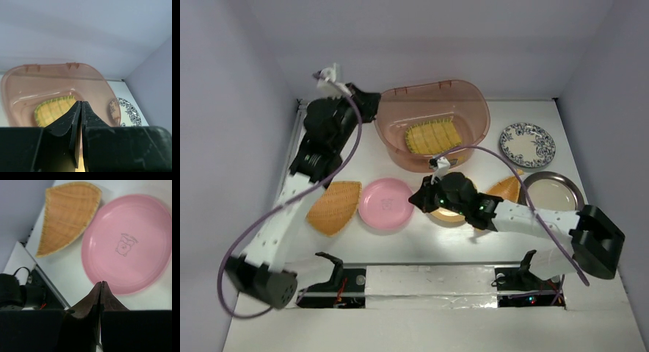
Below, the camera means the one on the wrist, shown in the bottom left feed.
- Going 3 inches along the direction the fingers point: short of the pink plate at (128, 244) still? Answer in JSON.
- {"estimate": true}
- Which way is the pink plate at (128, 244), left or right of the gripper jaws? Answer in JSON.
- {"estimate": "right"}
